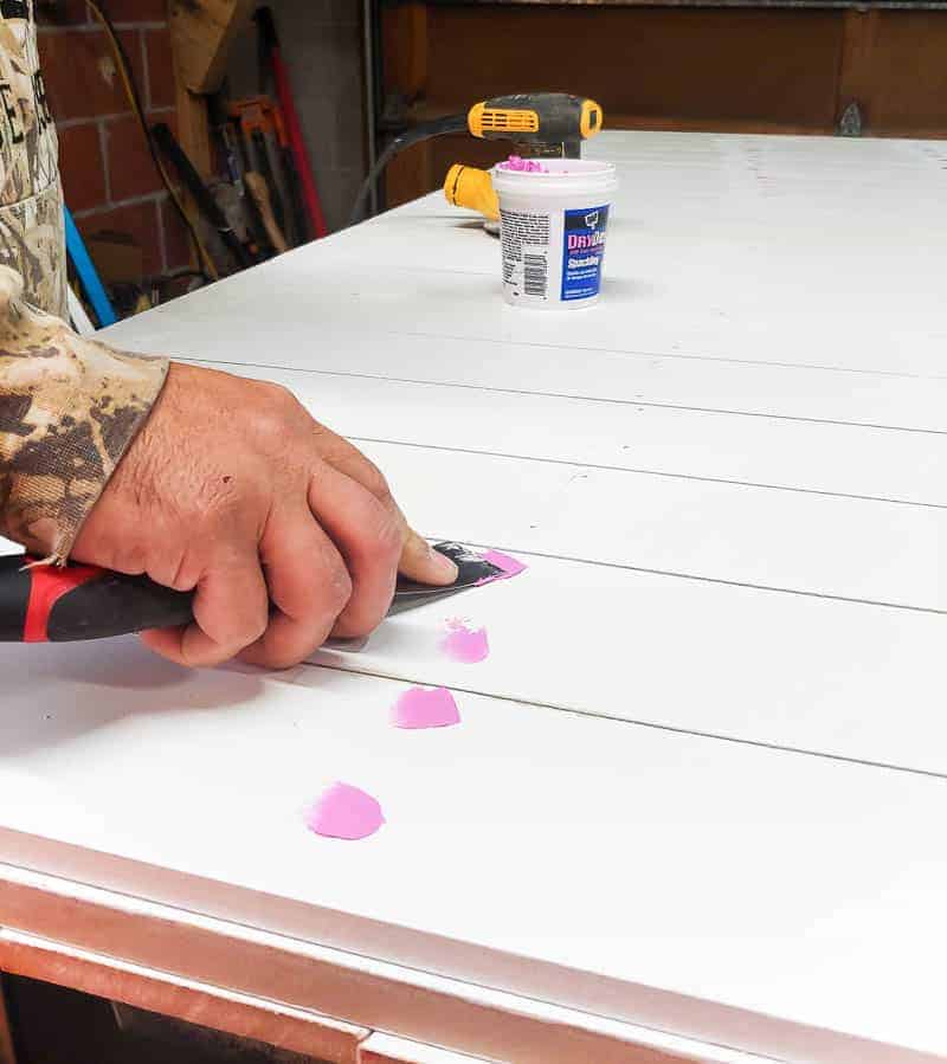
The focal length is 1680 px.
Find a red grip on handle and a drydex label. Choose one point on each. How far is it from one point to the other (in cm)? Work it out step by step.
Red grip on handle: pixel (51, 594), depth: about 69.1 cm
Drydex label: pixel (582, 252), depth: about 112.4 cm
Gap in the image plane: about 32.5 cm
Depth gap = 112.4 - 69.1 = 43.3 cm
Distance = sqrt(gap in the image plane^2 + depth gap^2) = sqrt(32.5^2 + 43.3^2) = 54.1 cm
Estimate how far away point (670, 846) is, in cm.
66.7
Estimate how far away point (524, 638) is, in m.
0.76
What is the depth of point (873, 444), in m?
0.92
